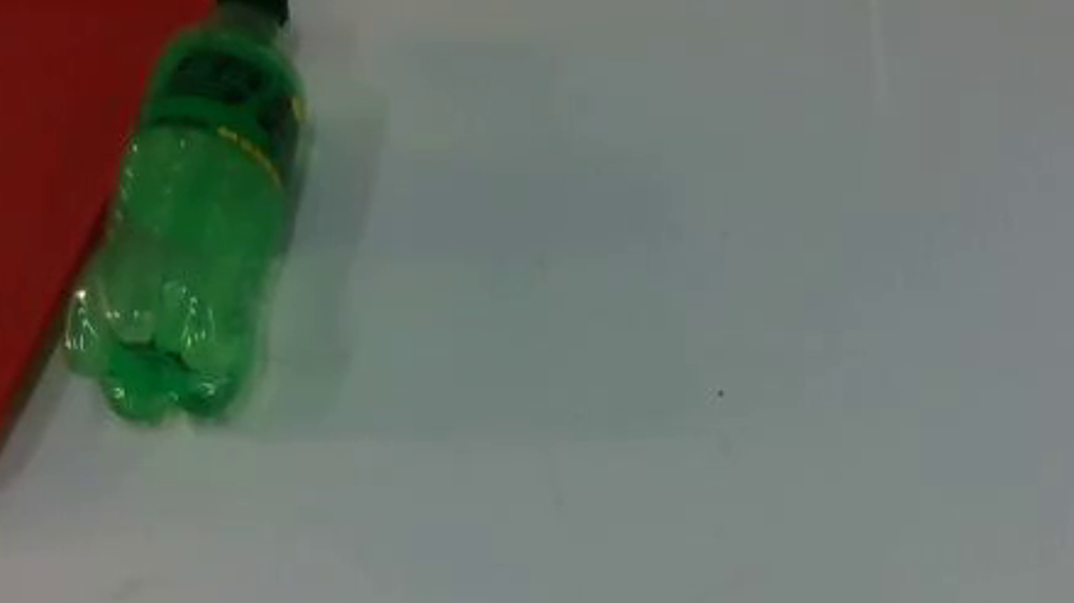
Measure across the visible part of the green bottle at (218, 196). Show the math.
Physical span ≈ 6.2 cm
Endpoints: (121, 173), (287, 213)
Span in the image = √((287 − 121)² + (213 − 173)²) = 171 px
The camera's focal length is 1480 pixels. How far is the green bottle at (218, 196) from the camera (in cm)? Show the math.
Distance = focal length × physical span ÷ span in the image = 1480 × 6.2 ÷ 171 = 53.7 cm
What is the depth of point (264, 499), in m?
0.51
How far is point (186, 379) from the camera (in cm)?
51.5
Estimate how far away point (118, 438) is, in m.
0.53
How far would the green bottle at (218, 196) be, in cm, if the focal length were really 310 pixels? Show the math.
Distance = focal length × physical span ÷ span in the image = 310 × 6.2 ÷ 171 = 11.2 cm
